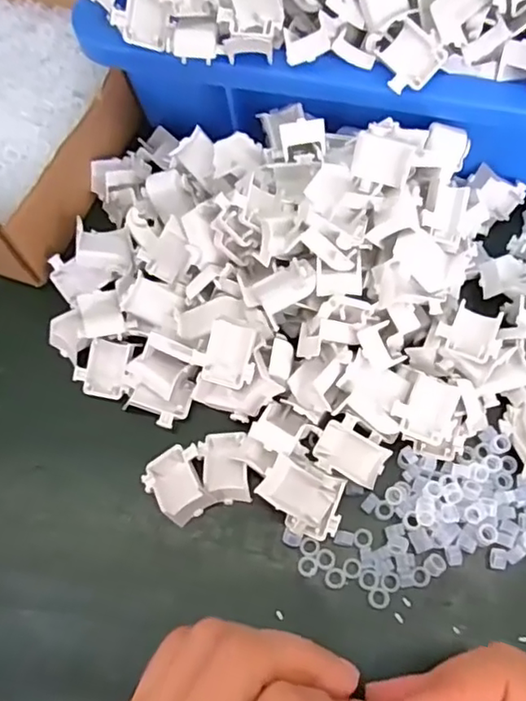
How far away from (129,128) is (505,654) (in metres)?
0.335

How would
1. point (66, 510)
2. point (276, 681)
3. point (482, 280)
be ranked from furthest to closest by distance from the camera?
point (482, 280)
point (66, 510)
point (276, 681)

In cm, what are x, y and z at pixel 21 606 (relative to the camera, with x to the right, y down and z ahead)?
(-10.6, 11.3, 26.2)

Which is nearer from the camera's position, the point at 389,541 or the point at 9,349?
the point at 389,541

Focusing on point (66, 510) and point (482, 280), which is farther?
point (482, 280)

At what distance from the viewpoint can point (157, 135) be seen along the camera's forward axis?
36.3 cm

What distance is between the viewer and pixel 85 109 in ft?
1.083

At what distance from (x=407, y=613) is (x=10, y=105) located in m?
0.330

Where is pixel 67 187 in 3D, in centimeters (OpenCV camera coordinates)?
(-10.5, -8.8, 32.5)

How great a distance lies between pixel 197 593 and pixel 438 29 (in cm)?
27.2

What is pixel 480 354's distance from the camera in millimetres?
263

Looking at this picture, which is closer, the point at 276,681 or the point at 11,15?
the point at 276,681

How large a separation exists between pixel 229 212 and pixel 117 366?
0.099 metres

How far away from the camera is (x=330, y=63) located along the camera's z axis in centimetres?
27.9

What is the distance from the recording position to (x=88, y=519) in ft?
0.909

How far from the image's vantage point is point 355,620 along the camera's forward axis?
0.252 meters

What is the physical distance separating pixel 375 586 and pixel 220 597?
0.070 meters

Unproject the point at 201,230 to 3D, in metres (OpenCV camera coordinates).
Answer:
(-0.030, -0.060, 0.298)

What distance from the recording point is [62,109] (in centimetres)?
32.9

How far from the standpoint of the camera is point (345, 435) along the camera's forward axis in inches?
11.01

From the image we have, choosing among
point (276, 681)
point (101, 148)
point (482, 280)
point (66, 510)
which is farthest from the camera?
point (101, 148)

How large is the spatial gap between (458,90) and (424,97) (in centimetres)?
1.6

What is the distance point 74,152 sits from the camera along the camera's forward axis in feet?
1.063
